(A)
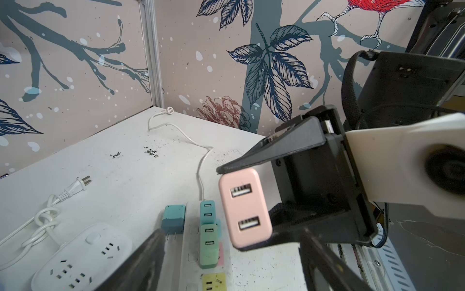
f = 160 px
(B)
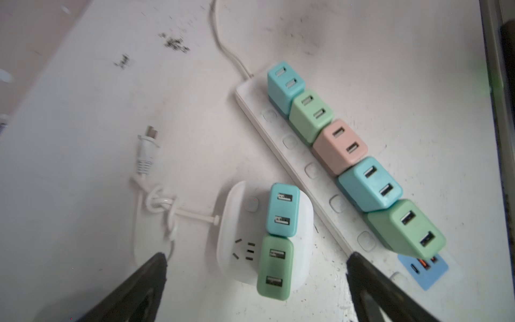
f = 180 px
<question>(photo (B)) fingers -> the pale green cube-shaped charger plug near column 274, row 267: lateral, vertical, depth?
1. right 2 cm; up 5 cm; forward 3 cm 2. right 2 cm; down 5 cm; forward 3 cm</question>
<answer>2</answer>
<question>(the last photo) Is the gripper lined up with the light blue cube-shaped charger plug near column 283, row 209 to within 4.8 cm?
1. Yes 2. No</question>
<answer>1</answer>
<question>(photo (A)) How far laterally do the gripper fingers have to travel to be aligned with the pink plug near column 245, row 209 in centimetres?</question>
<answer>Right 1 cm.</answer>
